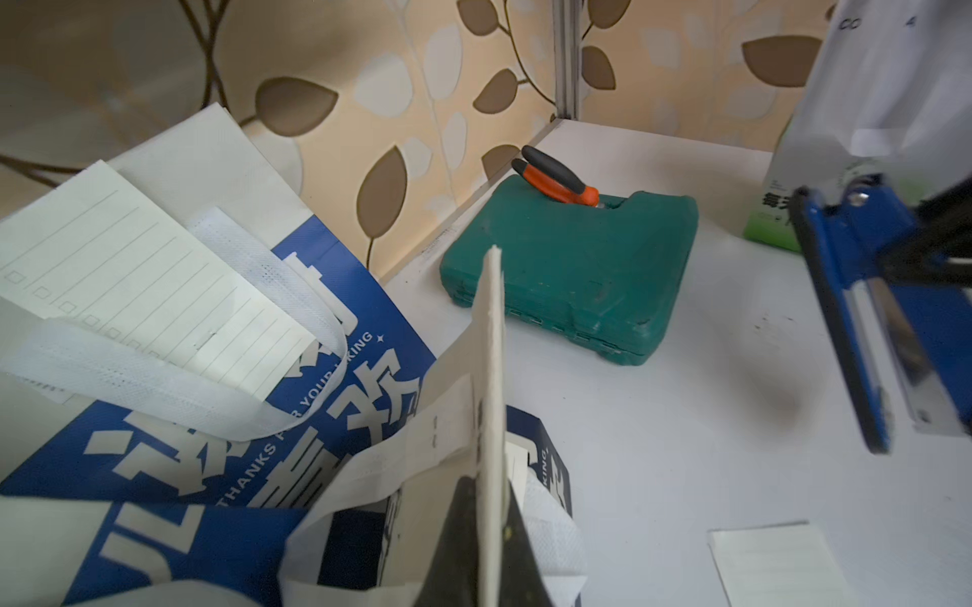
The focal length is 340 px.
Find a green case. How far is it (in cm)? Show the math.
Pixel: (592, 264)
Endpoints: (471, 222), (678, 288)
Apparent size = sqrt((678 - 471)**2 + (288 - 222)**2) = 217 px
Physical size ~ 23.3 cm
Depth = focal length * physical size / apparent size = 340 * 23.3 / 217 = 36.5 cm
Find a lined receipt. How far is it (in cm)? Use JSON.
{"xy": [103, 264], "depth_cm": 17.2}
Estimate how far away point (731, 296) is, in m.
0.347
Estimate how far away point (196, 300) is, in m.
0.199
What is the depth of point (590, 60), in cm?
62.0
